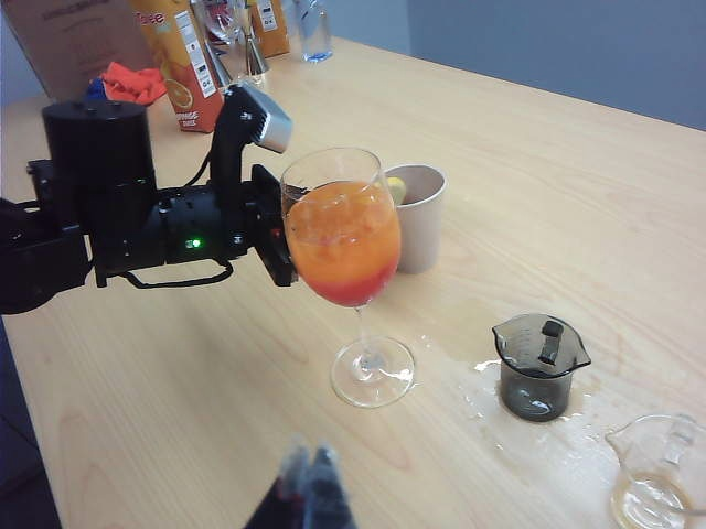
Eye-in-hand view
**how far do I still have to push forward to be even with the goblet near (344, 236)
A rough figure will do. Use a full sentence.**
The remaining forward travel before the fingers are even with the goblet near (344, 236) is 19 centimeters.

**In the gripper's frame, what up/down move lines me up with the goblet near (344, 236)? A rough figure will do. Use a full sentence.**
The up/down move of the end effector in its own frame that lines it up with the goblet near (344, 236) is 6 centimeters down.

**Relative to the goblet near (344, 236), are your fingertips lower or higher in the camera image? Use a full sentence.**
The fingertips are lower in the camera image.

